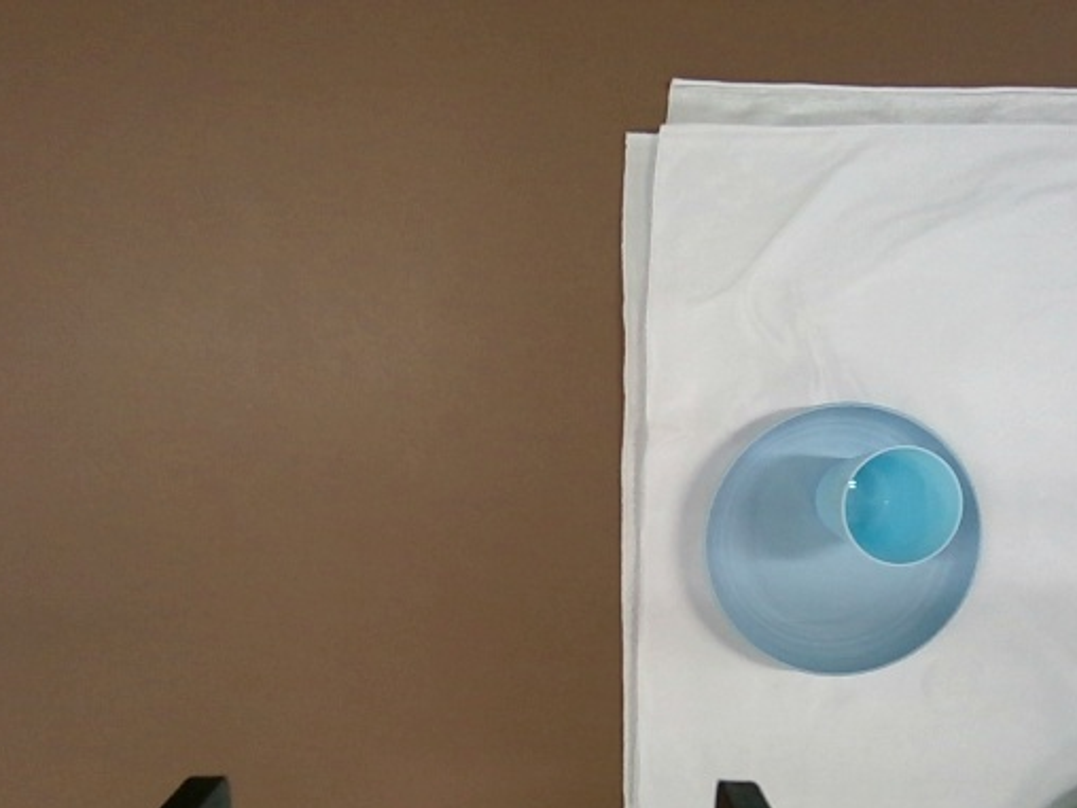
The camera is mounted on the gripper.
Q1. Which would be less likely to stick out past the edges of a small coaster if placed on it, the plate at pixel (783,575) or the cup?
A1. the cup

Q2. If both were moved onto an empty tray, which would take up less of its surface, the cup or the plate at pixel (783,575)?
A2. the cup

